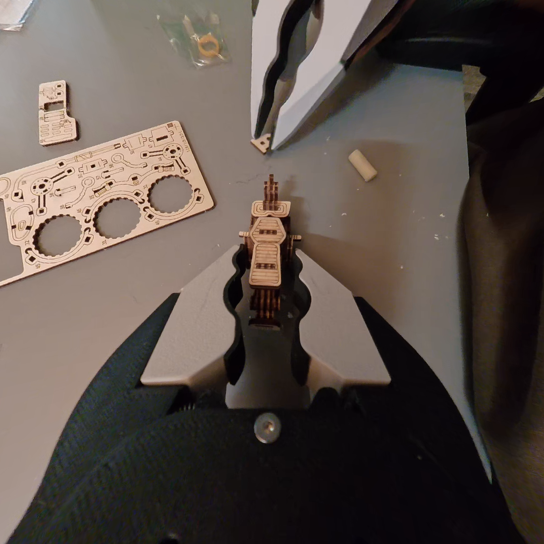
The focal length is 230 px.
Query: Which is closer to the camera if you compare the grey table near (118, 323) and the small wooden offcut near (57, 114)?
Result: the grey table
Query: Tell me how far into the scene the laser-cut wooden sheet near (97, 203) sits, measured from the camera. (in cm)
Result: 17.0 cm
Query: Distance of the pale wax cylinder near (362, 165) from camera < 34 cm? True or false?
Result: true
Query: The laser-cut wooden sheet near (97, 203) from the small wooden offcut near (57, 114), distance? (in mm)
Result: 97 mm
